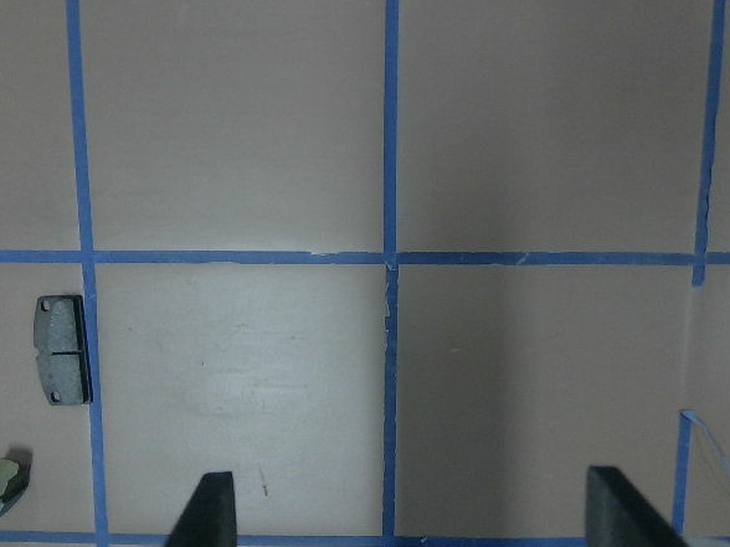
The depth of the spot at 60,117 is 43.9 centimeters.
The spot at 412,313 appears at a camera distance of 45.8 centimeters.
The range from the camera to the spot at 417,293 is 45.6 centimeters.
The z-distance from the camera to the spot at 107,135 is 44.1 centimeters.
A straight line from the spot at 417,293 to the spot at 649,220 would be 18.9 centimeters long.
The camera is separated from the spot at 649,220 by 44.9 centimeters.
